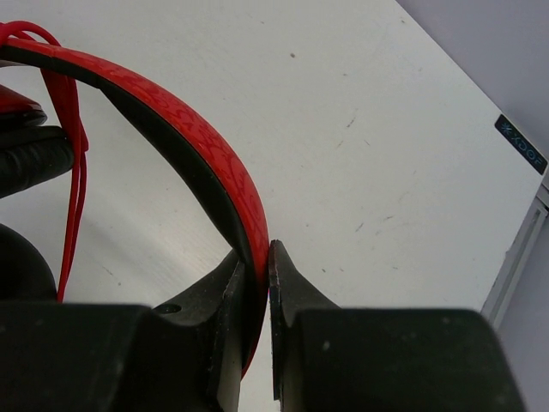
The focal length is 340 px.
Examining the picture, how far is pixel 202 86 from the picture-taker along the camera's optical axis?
0.373 m

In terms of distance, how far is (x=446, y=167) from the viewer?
0.453 metres

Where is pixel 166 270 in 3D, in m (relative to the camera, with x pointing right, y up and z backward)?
(-0.101, -0.056, -0.314)

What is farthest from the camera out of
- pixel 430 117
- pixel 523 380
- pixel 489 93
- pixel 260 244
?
pixel 489 93

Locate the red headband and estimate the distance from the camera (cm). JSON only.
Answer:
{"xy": [219, 184], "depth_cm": 11.0}

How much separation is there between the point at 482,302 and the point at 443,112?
0.264m

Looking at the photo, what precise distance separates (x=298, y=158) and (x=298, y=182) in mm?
30

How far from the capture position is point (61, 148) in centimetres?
14.3

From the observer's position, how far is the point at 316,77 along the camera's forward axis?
1.389 ft

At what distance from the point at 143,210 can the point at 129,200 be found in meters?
0.017

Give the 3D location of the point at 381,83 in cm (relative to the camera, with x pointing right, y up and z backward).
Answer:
(14.5, 17.3, -45.5)

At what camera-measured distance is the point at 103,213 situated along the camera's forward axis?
310mm

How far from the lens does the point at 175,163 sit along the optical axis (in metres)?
0.111

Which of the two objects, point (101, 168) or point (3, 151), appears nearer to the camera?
point (3, 151)

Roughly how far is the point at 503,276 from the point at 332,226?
0.870 feet

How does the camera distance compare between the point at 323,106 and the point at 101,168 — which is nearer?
the point at 101,168

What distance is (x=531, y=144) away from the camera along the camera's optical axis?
52.1 centimetres

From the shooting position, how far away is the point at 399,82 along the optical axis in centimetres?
46.5
